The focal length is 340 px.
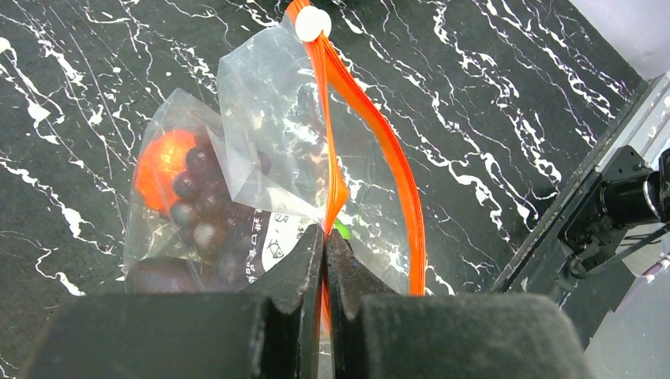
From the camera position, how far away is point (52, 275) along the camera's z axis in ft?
0.95

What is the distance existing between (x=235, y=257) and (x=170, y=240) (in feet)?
0.18

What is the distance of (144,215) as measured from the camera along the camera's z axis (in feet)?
0.97

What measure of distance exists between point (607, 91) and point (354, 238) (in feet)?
1.55

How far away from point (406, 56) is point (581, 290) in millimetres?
366

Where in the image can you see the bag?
[269, 134]

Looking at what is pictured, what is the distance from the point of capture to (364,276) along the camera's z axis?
0.299 feet

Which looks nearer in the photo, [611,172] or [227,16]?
[227,16]

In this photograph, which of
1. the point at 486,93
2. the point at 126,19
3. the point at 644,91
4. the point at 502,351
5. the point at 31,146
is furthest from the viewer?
the point at 644,91

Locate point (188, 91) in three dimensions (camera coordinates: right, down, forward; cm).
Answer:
(-14.7, -10.7, 35.6)

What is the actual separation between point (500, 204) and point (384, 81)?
0.684 ft

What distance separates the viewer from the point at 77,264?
0.971 feet

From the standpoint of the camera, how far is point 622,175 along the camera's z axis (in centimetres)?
47.4

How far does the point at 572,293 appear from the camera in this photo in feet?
1.36

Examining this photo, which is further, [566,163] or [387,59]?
[566,163]

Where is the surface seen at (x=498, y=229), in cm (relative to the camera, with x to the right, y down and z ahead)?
(20.5, 4.4, 41.0)

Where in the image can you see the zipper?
(332, 150)

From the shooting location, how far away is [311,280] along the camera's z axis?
0.318 feet

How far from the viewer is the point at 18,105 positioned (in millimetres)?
313
